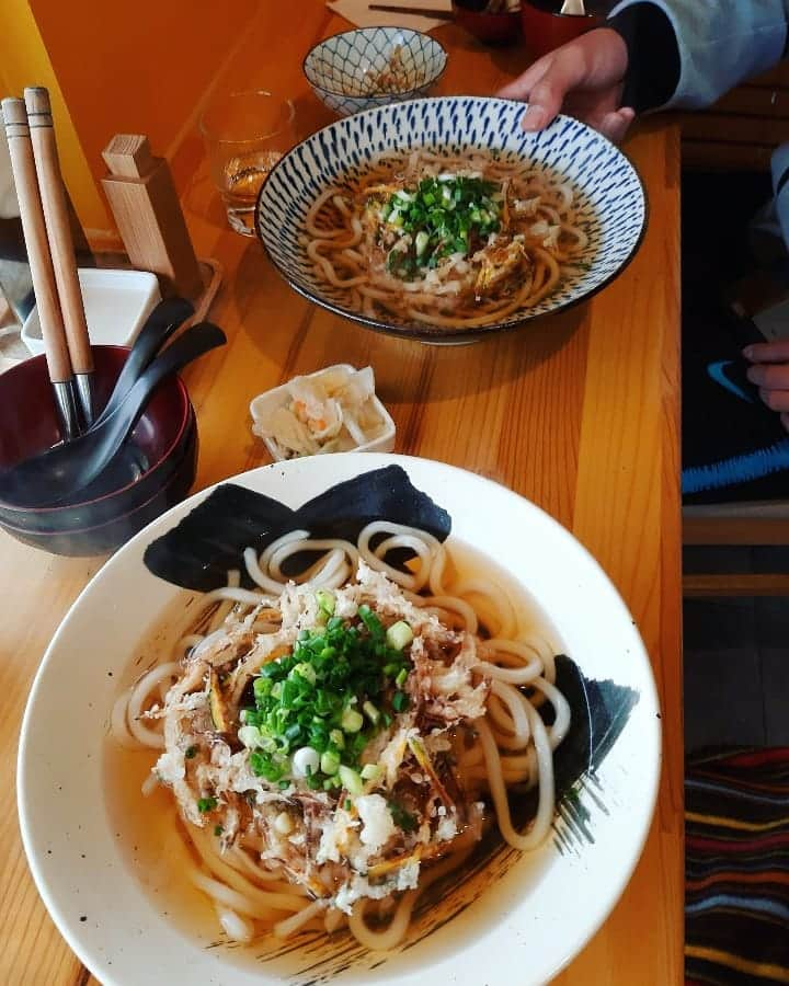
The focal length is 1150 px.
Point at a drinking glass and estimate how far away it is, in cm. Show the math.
Pixel: (246, 148)
Edges: (232, 228), (255, 90)
Size in pixels = sqrt((255 - 232)^2 + (228 - 90)^2) = 140 px
Actual size ≈ 8.8 cm
Depth = focal length * actual size / size in pixels = 1150 * 8.8 / 140 = 72.3 cm
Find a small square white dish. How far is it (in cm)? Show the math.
Pixel: (344, 440)
Edges: (250, 409), (393, 422)
Size in pixels = sqrt((393 - 250)^2 + (422 - 409)^2) = 144 px
Actual size ≈ 7.2 cm
Depth = focal length * actual size / size in pixels = 1150 * 7.2 / 144 = 57.5 cm
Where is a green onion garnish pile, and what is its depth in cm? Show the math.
Pixel: (327, 700)
Edges: (270, 781), (399, 621)
Size in pixels = sqrt((399 - 270)^2 + (781 - 621)^2) = 206 px
Actual size ≈ 7.8 cm
Depth = focal length * actual size / size in pixels = 1150 * 7.8 / 206 = 43.5 cm
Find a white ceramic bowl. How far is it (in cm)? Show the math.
Pixel: (453, 139)
Edges: (262, 195), (643, 195)
Size in pixels = 643 - 262 = 381 px
Actual size ≈ 22.1 cm
Depth = focal length * actual size / size in pixels = 1150 * 22.1 / 381 = 66.7 cm
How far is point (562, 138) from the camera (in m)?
0.683
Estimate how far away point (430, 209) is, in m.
0.629
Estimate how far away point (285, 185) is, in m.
0.649
